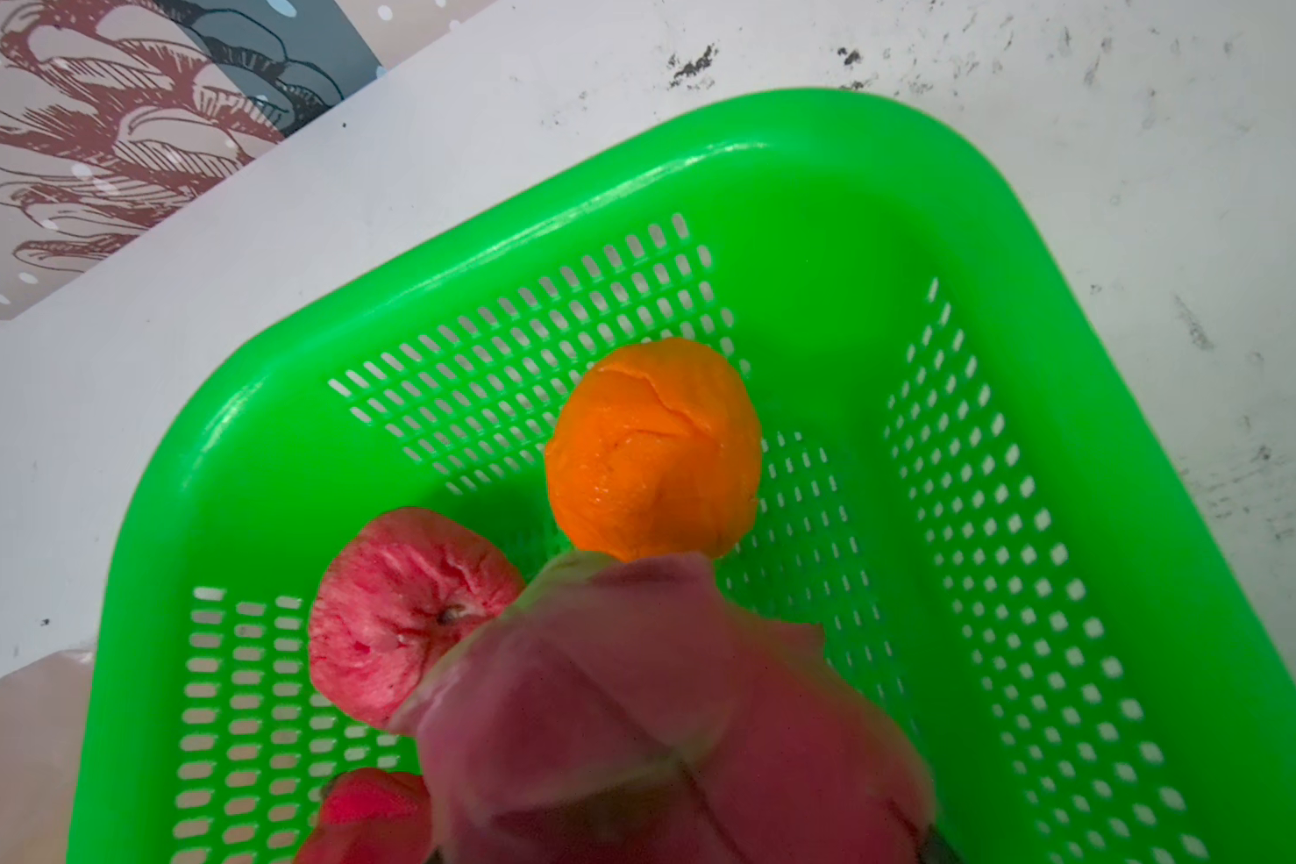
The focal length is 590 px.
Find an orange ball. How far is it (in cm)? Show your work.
Position in the image: (653, 454)
Edge pixels: (547, 453), (761, 445)
Apparent size = √((761 - 547)² + (453 - 445)²) = 214 px
Physical size ≈ 6.5 cm
Distance = focal length × physical size / apparent size = 590 × 6.5 / 214 = 17.9 cm
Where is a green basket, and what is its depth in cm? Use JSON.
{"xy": [980, 528], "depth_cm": 15.3}
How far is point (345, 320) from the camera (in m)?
0.18
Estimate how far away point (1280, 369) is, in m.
0.19
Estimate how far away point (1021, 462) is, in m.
0.13
